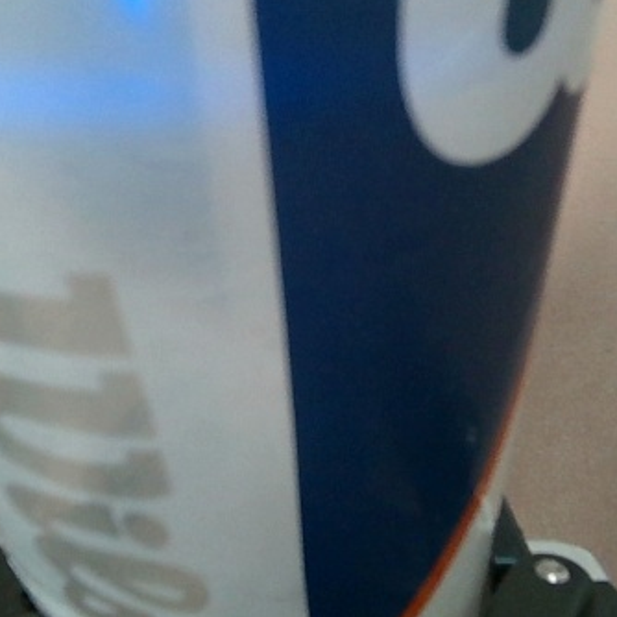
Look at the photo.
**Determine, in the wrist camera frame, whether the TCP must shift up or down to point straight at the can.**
up

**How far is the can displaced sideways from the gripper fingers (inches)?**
0.1 left

